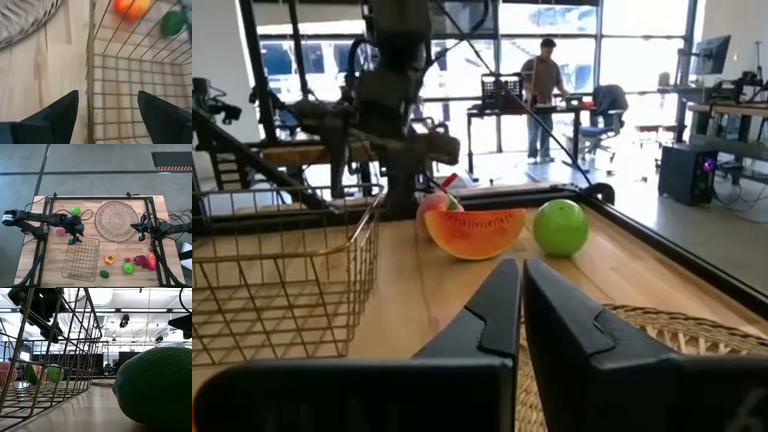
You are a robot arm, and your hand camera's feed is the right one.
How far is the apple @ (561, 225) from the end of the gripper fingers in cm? Roughly 44.8 centimetres
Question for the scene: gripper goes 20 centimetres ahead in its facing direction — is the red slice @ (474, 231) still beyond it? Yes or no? Yes
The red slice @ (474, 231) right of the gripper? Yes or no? No
